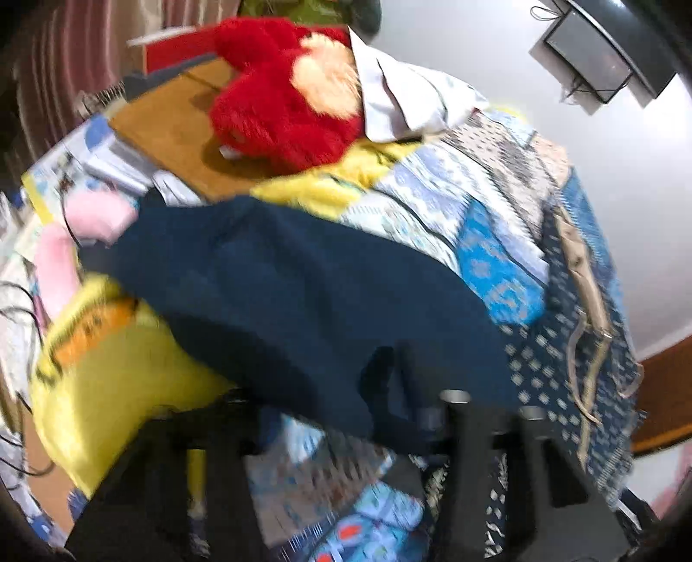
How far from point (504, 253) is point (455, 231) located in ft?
0.389

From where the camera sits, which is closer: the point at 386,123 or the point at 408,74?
the point at 386,123

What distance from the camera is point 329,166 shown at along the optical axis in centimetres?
27.2

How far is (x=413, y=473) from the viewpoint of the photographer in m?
0.166

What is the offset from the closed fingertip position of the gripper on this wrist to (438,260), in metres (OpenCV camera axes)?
(0.065, -0.047, 0.049)

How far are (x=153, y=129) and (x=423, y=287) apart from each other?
0.374m

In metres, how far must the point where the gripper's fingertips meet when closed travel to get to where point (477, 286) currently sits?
0.177

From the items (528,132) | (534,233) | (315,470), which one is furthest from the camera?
(528,132)

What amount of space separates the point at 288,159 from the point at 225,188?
0.247 ft

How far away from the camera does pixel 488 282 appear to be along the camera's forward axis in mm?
258

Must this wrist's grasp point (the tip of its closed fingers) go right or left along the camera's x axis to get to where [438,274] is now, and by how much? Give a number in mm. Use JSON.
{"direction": "right", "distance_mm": 60}

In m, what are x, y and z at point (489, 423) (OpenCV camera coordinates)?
(0.043, 0.044, 0.063)

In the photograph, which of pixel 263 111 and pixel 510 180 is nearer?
pixel 263 111

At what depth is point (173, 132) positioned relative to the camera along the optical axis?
252 millimetres

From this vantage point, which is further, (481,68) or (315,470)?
(481,68)

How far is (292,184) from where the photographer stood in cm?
20.6

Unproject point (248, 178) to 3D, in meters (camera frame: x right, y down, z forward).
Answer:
(-0.107, -0.109, 0.264)

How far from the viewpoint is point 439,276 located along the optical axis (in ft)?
0.544

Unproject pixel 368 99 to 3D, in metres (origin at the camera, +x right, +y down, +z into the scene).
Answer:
(0.029, -0.231, 0.287)

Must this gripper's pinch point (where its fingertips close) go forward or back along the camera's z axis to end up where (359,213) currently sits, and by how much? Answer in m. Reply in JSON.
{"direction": "forward", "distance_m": 0.044}

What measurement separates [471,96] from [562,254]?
415 millimetres

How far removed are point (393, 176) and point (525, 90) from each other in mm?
1284

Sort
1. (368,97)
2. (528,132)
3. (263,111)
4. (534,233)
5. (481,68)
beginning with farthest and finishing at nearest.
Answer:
(481,68)
(528,132)
(534,233)
(368,97)
(263,111)

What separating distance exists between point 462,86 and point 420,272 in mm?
587

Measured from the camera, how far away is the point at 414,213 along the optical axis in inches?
7.82

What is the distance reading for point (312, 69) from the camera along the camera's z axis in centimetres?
23.1

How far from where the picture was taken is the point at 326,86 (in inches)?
9.59
